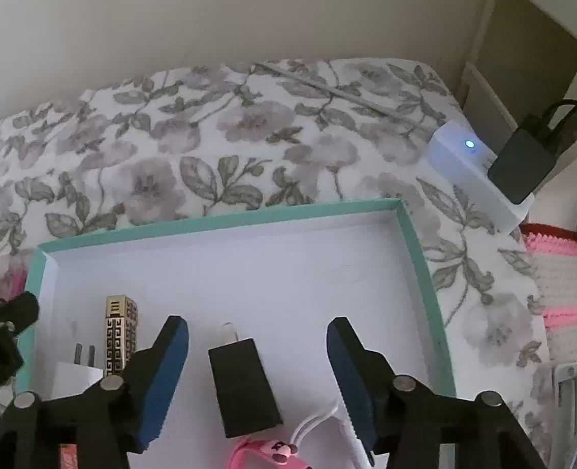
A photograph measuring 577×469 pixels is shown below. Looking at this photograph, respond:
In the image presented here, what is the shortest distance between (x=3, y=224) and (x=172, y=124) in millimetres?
229

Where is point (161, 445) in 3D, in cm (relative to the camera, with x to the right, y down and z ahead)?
(-7.9, 13.9, 15.8)

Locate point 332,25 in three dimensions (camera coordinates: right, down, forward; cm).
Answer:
(6.9, -28.9, 36.2)

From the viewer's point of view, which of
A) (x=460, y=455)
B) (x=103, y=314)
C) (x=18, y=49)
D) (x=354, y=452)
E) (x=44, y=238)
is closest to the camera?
(x=460, y=455)

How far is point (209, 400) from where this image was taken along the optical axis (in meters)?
0.176

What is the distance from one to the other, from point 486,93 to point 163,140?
0.439m

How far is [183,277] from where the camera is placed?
217mm

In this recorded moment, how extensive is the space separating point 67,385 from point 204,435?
96 millimetres

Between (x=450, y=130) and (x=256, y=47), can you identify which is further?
(x=256, y=47)

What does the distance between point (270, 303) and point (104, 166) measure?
21.9 centimetres

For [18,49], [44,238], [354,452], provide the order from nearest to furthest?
[354,452], [44,238], [18,49]

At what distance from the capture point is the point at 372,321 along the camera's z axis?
20.4 centimetres

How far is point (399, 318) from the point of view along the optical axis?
20.4 centimetres

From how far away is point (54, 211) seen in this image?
0.248 meters

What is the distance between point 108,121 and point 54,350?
10.34 inches

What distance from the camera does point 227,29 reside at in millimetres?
354

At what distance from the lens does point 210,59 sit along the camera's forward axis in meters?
0.387

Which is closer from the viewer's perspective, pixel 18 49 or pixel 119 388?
pixel 119 388

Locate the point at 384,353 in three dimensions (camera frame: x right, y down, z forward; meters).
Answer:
(0.066, 0.079, 0.193)

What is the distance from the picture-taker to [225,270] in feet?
0.722

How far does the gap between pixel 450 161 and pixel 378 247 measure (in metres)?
0.116

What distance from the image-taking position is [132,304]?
0.196 m

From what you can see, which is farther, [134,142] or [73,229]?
[134,142]
